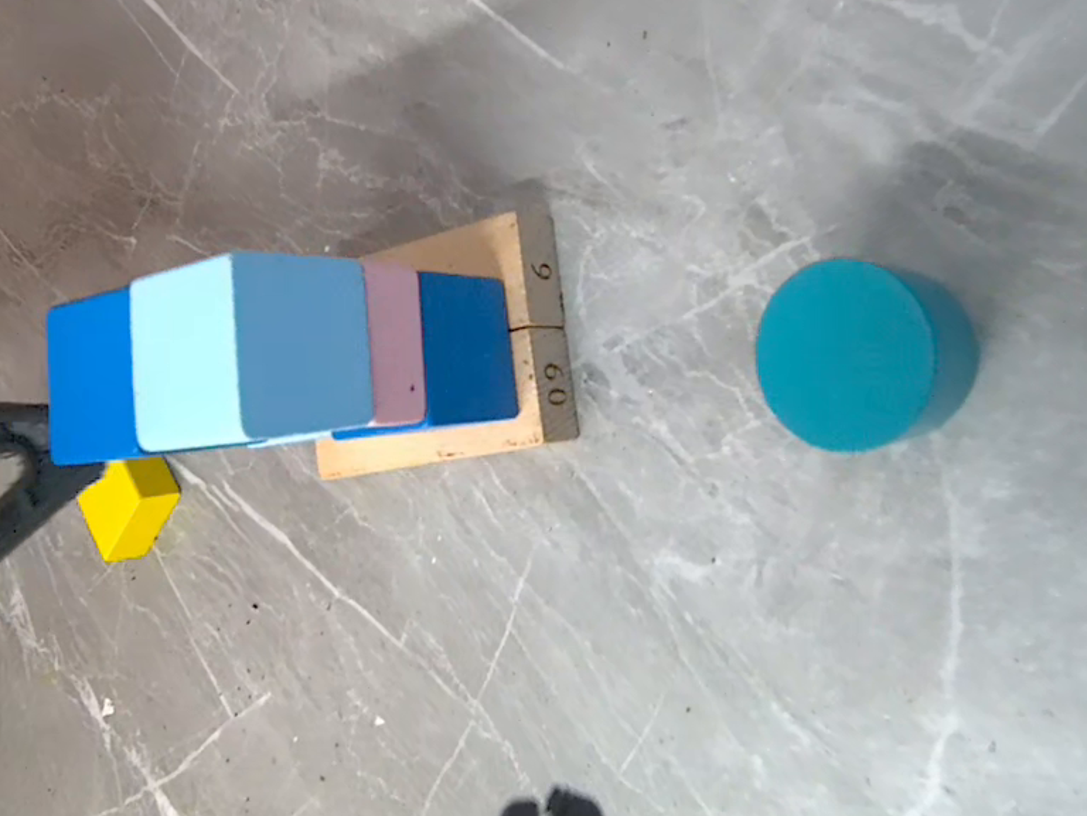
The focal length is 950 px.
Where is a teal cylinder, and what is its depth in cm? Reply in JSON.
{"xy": [868, 339], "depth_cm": 15.3}
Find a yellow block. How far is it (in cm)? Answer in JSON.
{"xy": [132, 497], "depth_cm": 30.2}
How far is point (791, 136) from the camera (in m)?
0.194
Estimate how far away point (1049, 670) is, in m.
0.164
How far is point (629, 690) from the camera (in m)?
0.212
